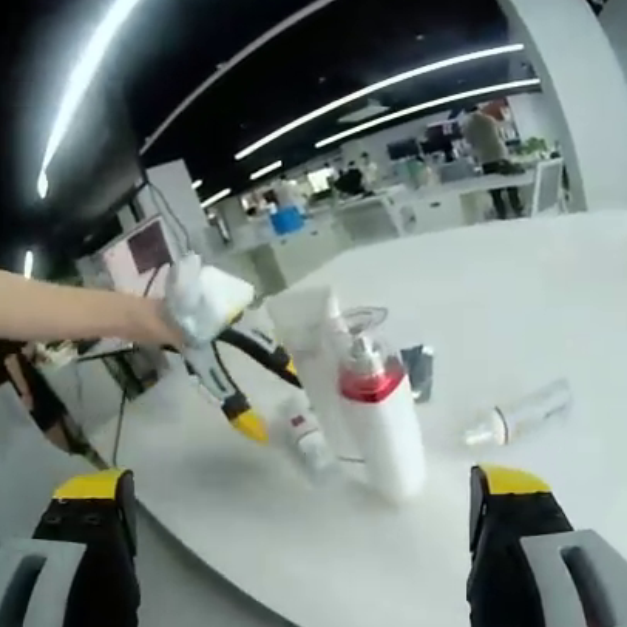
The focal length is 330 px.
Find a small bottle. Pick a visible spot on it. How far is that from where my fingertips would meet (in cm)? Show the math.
Where the fingertips would meet: at (328, 463), depth: about 12.8 cm
Small bottle: at (379, 417), depth: about 20.0 cm
Ahead = object depth - fingertip depth = 20.0 - 12.8 = 7.2 cm
Right of the fingertips: about 3.9 cm
Down from the fingertips: about 0.1 cm
Total distance = sqrt(ahead^2 + right^2 + down^2) = sqrt(7.2^2 + 3.9^2 + 0.1^2) = 8.2 cm
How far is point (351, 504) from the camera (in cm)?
26.3
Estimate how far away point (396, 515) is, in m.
0.234
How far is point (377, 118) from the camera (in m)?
5.140
